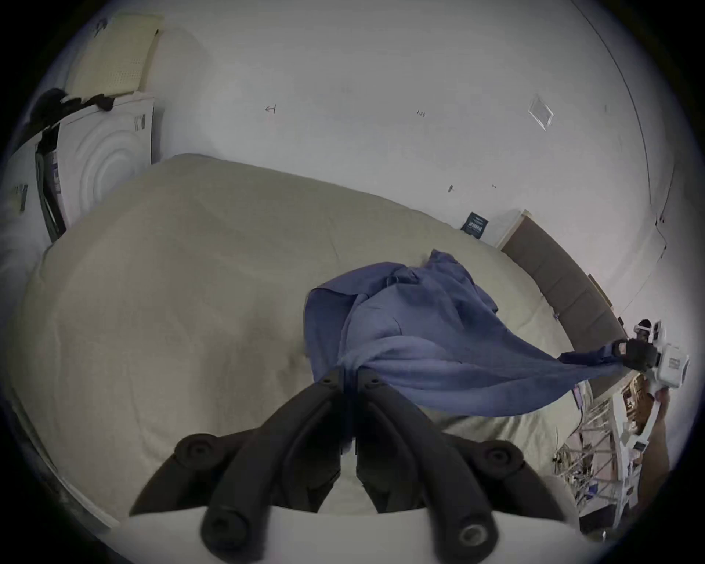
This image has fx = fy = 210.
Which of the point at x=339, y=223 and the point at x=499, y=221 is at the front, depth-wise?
The point at x=339, y=223
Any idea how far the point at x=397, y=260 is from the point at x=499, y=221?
43.0 inches
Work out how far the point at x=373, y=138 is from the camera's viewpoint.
31.4 inches
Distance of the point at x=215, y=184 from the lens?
20.7 inches
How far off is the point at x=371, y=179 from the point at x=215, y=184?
27.2 inches
